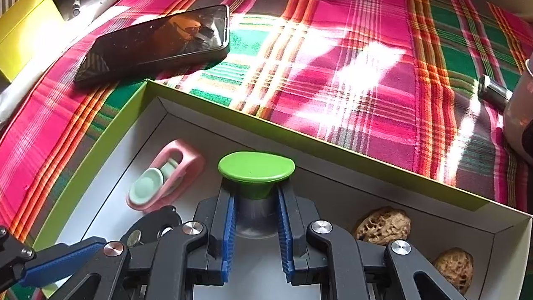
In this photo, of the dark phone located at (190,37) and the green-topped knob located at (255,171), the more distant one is the dark phone.
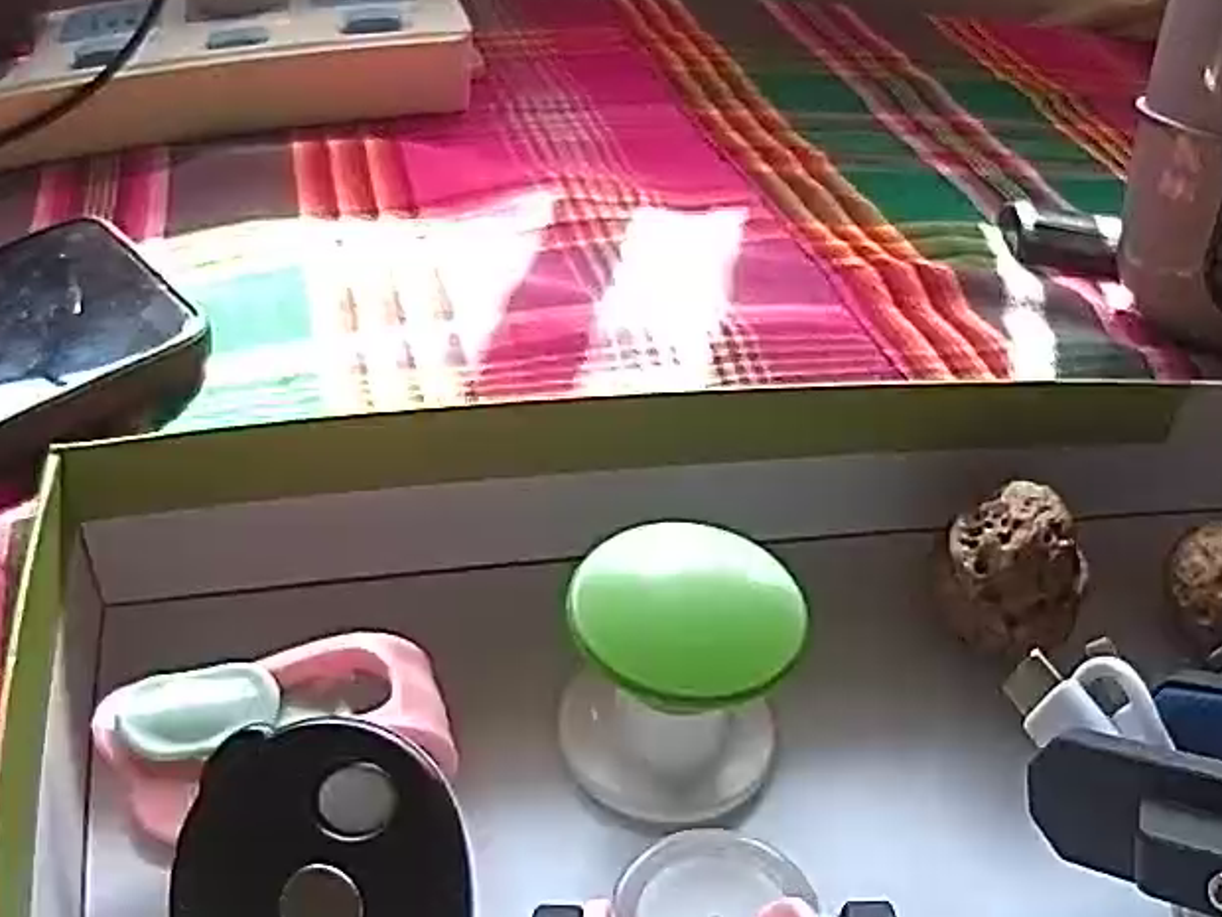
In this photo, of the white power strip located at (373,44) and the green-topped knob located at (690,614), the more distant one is the white power strip.
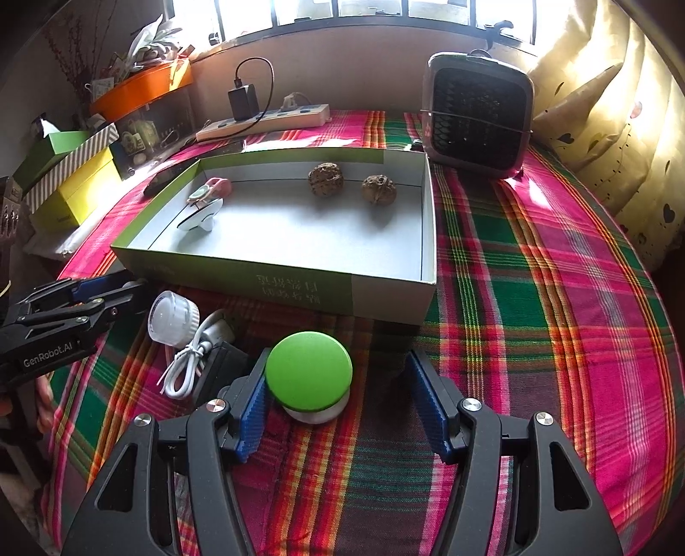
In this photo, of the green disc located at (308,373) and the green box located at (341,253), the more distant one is the green box.
